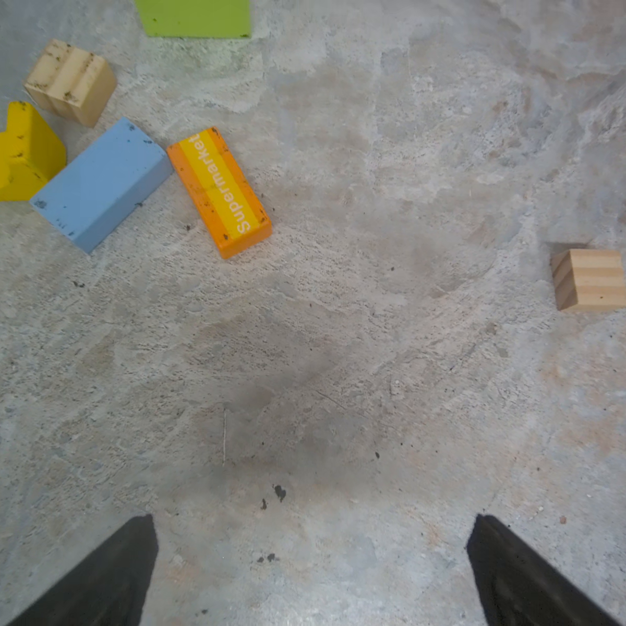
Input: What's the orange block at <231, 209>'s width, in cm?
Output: approximately 3 centimeters
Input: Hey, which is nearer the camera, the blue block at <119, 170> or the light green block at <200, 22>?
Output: the blue block
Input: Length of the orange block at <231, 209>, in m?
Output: approximately 0.06 meters
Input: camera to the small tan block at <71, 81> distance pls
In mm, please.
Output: approximately 179 millimeters
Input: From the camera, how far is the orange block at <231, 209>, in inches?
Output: approximately 7 inches
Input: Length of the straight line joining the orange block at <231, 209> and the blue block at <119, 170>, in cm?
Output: approximately 6 centimeters
